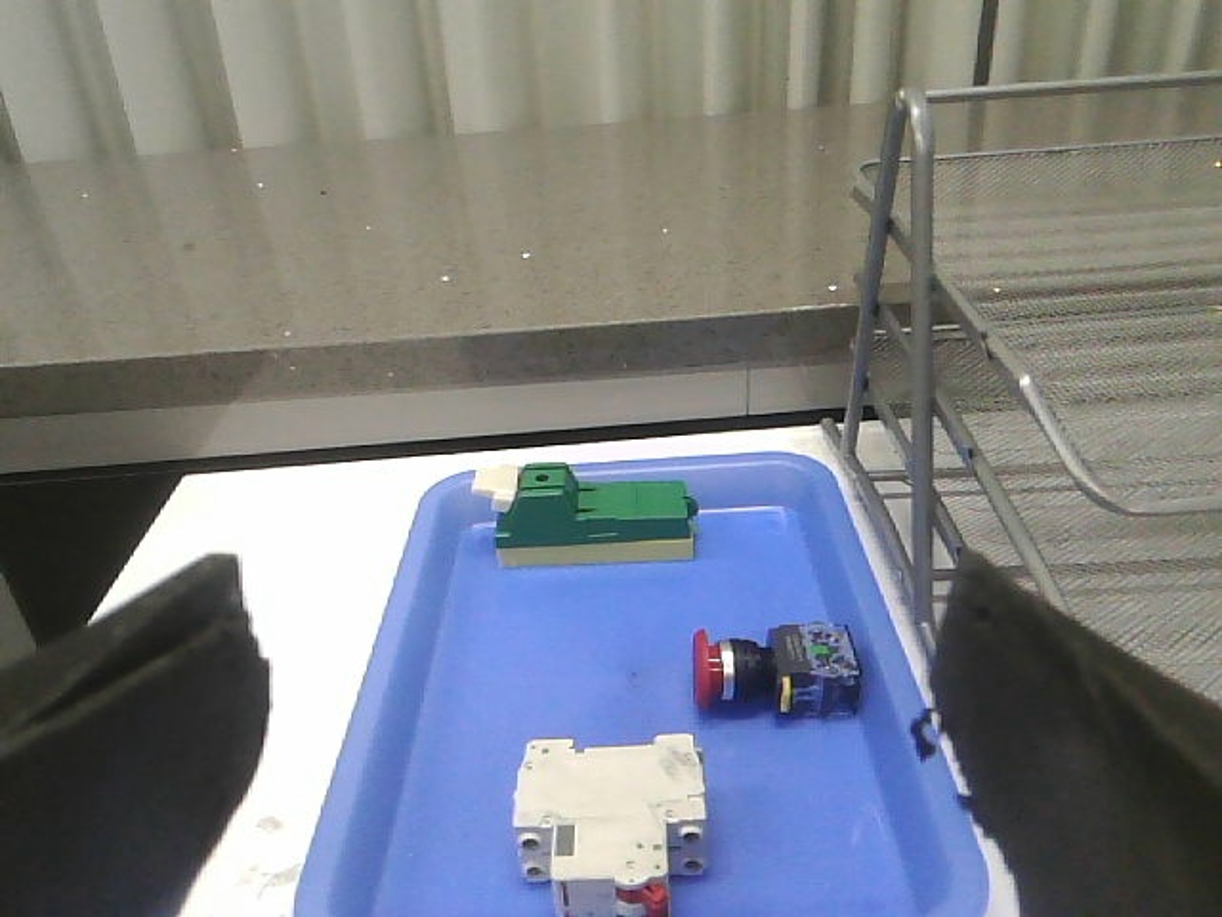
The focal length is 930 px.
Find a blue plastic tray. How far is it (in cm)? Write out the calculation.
Pixel: (829, 820)
Endpoints: (363, 685), (915, 685)
Span in the image = 915 - 363 = 552 px
Physical span ≈ 25.4 cm
Depth = focal length × physical span / span in the image = 930 × 25.4 / 552 = 42.8 cm
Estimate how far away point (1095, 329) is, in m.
0.448
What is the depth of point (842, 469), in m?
0.621
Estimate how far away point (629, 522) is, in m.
0.543
